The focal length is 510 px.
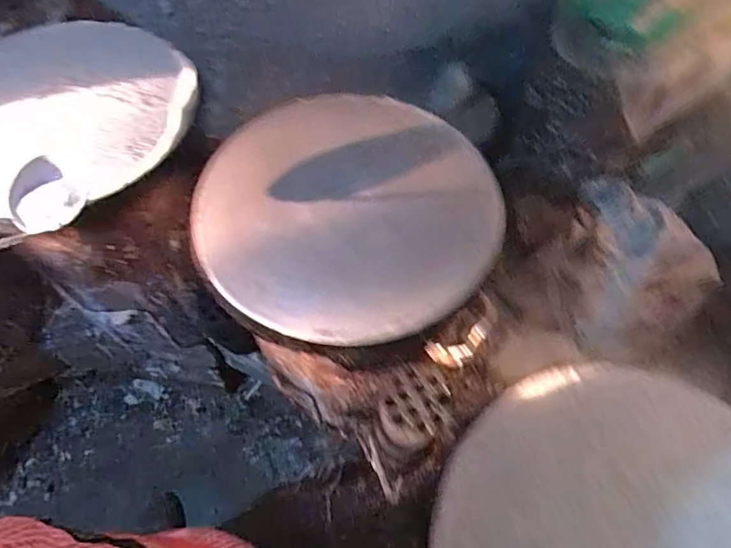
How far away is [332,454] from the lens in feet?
4.324

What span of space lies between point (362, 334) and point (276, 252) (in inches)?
5.85

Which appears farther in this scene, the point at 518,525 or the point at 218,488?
the point at 218,488

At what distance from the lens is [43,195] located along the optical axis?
1.818ft

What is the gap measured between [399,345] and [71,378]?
1.077 m

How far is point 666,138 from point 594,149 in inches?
7.12

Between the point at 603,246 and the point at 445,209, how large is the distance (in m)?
0.937

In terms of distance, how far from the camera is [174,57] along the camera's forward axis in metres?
0.793

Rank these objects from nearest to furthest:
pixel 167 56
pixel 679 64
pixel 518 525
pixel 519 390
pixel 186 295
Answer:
pixel 518 525 → pixel 519 390 → pixel 167 56 → pixel 186 295 → pixel 679 64

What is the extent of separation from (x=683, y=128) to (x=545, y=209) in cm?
40.6

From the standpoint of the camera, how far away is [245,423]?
1389mm

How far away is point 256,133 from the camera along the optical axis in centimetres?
70.6

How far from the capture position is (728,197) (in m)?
1.424

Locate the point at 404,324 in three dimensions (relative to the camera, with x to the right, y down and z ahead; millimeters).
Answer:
(44, 57, 572)

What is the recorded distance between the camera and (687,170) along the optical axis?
1419mm

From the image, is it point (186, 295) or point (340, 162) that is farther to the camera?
point (186, 295)

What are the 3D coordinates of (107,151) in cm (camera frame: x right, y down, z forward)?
(-35.4, -16.8, 69.5)

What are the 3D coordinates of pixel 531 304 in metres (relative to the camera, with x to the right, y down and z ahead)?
(0.498, 0.091, 1.524)

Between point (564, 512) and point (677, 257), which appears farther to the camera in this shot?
point (677, 257)

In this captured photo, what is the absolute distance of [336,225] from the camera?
62.3 cm

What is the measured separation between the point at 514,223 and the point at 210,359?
0.995m

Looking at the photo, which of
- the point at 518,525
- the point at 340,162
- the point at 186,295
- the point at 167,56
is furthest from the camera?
the point at 186,295

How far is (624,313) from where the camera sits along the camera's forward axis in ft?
4.599
